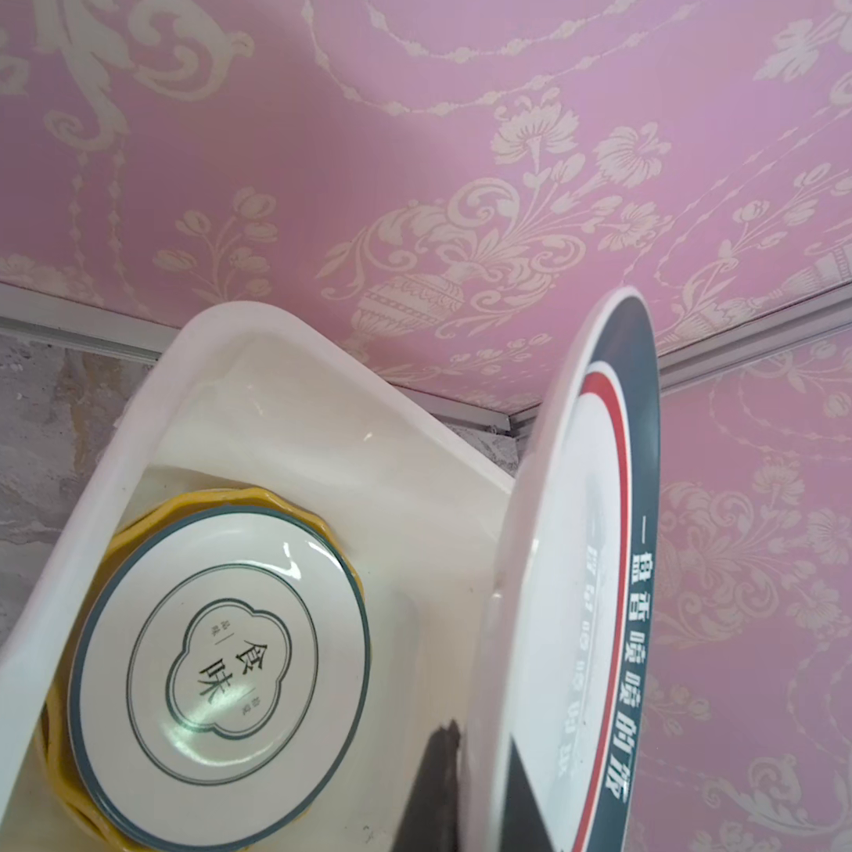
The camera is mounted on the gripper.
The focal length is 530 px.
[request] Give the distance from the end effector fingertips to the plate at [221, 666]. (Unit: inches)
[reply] 10.9 in
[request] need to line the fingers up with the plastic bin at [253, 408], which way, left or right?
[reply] left
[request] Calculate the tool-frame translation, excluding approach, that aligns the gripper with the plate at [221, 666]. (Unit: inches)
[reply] 6.0 in left, 6.4 in down
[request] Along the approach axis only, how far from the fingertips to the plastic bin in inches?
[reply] 7.2 in
